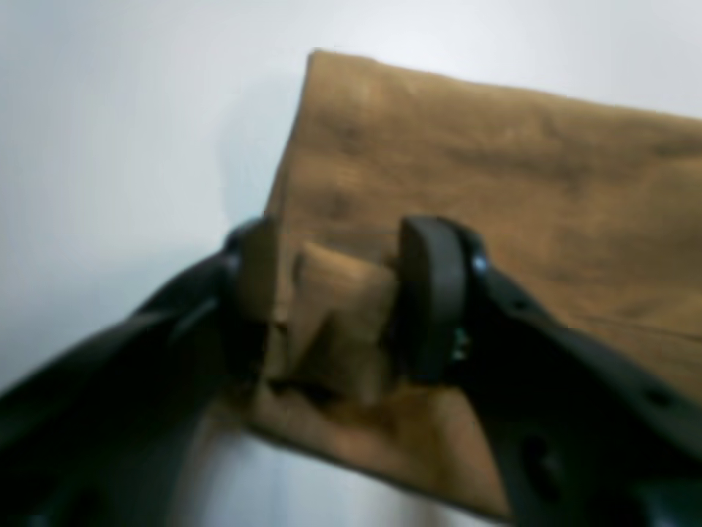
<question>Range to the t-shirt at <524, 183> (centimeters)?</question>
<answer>Maybe 13.1 centimeters.</answer>
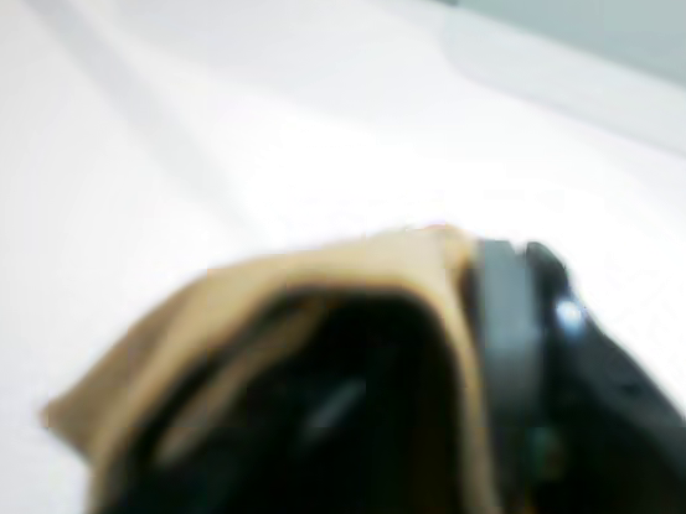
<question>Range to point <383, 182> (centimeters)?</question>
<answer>Maybe 38.7 centimeters.</answer>
